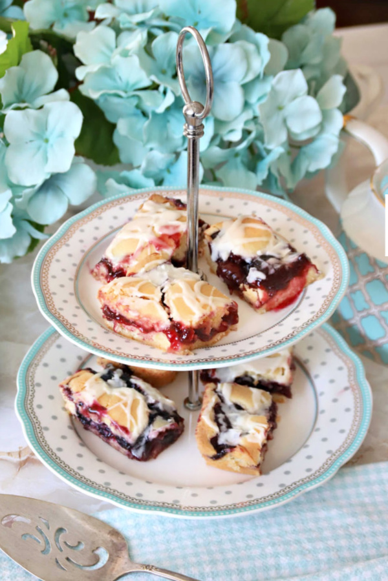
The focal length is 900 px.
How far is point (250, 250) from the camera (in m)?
0.592
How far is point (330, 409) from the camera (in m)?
0.650
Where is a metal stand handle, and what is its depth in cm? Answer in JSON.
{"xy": [192, 189], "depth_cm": 55.9}
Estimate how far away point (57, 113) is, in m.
0.671
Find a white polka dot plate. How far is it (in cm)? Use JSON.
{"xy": [182, 463], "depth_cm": 61.9}
